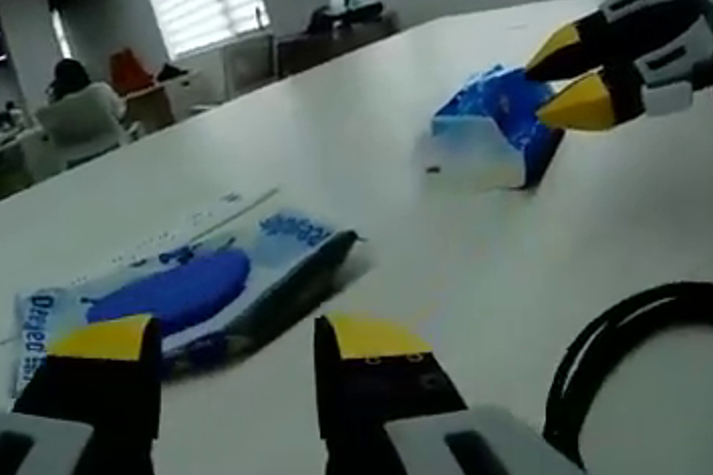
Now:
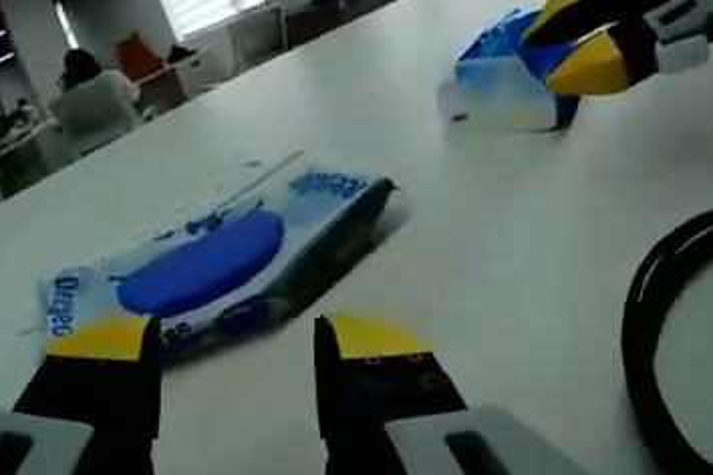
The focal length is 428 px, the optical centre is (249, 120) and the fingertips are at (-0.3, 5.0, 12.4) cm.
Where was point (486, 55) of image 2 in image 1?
[461, 113]
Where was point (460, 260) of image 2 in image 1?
[414, 312]
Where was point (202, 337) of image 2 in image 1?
[174, 361]
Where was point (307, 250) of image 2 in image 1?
[269, 292]
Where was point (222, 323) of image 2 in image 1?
[189, 352]
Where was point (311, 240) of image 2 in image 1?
[274, 283]
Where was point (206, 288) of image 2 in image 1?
[175, 318]
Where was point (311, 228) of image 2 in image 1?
[276, 270]
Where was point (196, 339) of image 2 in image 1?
[169, 362]
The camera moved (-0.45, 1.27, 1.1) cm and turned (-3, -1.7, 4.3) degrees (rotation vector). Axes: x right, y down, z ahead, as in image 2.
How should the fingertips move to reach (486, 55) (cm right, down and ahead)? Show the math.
In image 1: (461, 113)
Lens distortion: too large to triangulate
Depth ~ 26.7 cm
Right of the camera ~ 16.8 cm
Down from the camera ~ -4.6 cm
Offset = (right, down, depth) - fingertips = (16.8, -4.6, 26.7) - (-0.3, 5.0, 12.4) = (17.1, -9.6, 14.3) cm
Between the fingers? no
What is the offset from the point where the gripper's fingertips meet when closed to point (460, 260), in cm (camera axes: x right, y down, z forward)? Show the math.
In image 1: (414, 312)
Lens distortion: too large to triangulate
Depth ~ 17.8 cm
Right of the camera ~ 10.0 cm
Down from the camera ~ 6.7 cm
Offset = (right, down, depth) - fingertips = (10.0, 6.7, 17.8) - (-0.3, 5.0, 12.4) = (10.3, 1.7, 5.4) cm
Between the fingers? no
